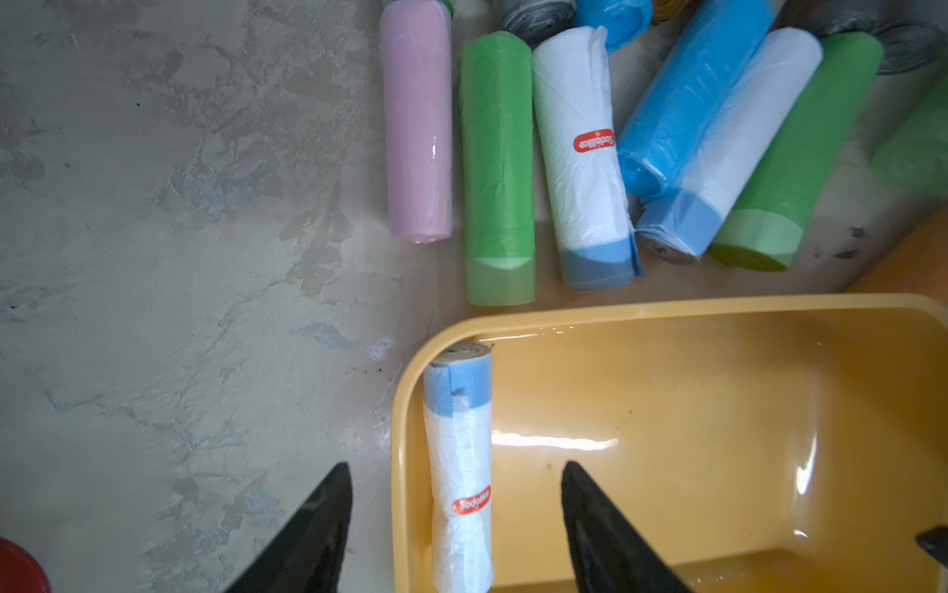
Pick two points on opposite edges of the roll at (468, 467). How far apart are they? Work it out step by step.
Physical size ~ 3.9 cm
Opposite edges: (431, 468), (492, 467)
Size in pixels = sqrt((492 - 431)**2 + (468 - 467)**2) = 61 px
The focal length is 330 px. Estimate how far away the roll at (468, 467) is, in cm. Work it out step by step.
Depth = focal length * physical size / size in pixels = 330 * 3.9 / 61 = 21.1 cm
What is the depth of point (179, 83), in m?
0.214
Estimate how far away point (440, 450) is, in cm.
20.1
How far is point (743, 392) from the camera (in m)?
0.266
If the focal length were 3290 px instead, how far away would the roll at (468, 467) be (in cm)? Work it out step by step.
Depth = focal length * physical size / size in pixels = 3290 * 3.9 / 61 = 210.3 cm
